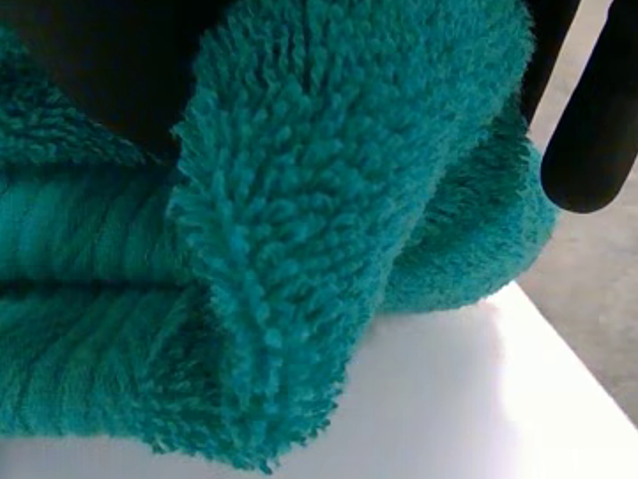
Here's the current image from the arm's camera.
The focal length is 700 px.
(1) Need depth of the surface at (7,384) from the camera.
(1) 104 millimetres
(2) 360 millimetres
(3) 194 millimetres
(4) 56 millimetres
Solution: (1) 104 millimetres
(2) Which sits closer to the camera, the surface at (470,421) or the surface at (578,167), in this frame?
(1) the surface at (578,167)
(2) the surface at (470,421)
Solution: (1) the surface at (578,167)
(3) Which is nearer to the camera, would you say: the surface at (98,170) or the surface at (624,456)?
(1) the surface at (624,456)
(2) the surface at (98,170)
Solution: (2) the surface at (98,170)
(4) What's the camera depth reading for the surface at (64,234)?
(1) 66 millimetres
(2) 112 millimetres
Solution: (2) 112 millimetres
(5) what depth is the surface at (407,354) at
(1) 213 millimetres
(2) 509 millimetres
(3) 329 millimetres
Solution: (1) 213 millimetres
